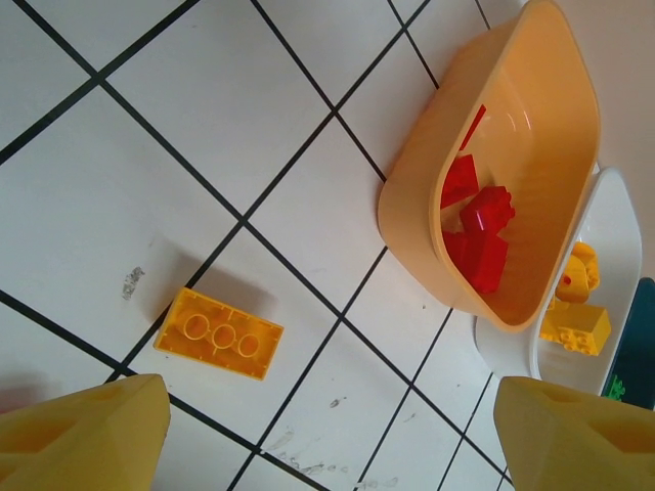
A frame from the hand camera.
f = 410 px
Of the yellow-orange brick at column 217, row 331 and pixel column 501, row 431, the shallower in depth is pixel column 501, row 431.
Of pixel column 362, row 417 and pixel column 612, row 169, the shallower in depth is pixel column 362, row 417.
Of pixel column 258, row 195 and pixel column 93, row 454, the shallower in depth is pixel column 93, row 454.
